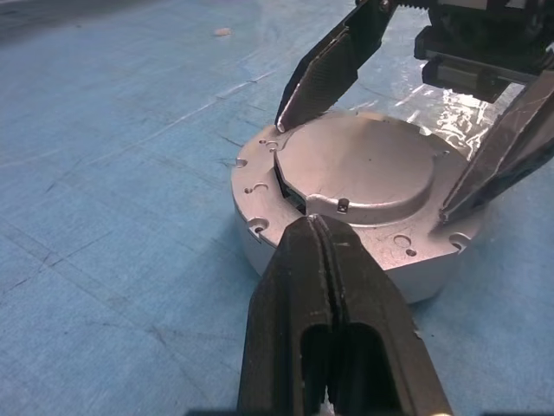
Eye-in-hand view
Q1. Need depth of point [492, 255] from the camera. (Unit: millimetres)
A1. 146 millimeters

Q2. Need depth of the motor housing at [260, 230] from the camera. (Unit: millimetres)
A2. 112 millimeters

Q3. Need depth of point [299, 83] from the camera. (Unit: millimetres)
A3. 138 millimeters

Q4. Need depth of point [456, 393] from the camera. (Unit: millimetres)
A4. 107 millimeters

